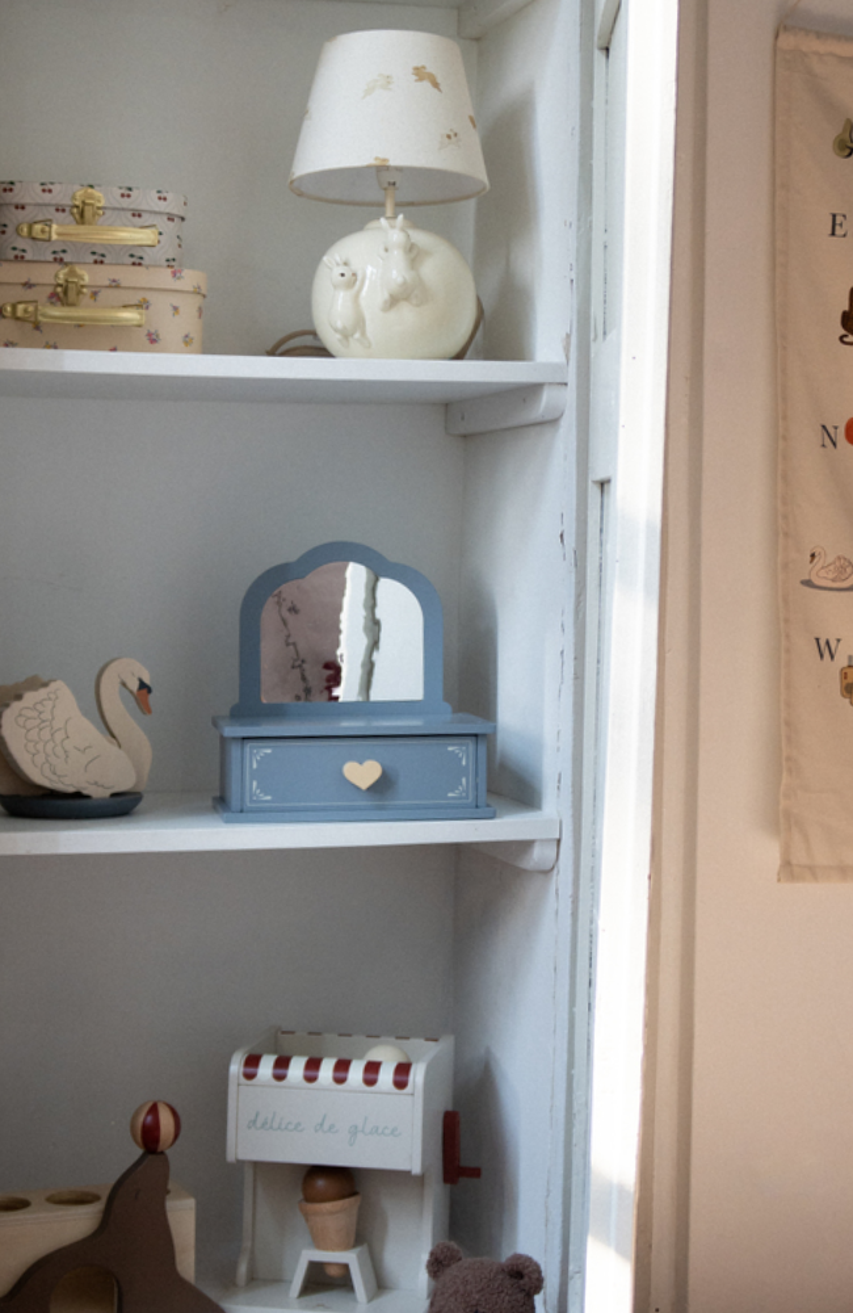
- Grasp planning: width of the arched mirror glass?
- 0.15 m
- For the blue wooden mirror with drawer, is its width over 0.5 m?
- no
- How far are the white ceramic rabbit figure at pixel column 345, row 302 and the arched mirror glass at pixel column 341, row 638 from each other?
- 0.31 m
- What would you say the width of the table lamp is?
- 0.17 m
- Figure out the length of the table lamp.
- 0.30 m
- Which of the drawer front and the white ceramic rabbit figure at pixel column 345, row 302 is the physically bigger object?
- the drawer front
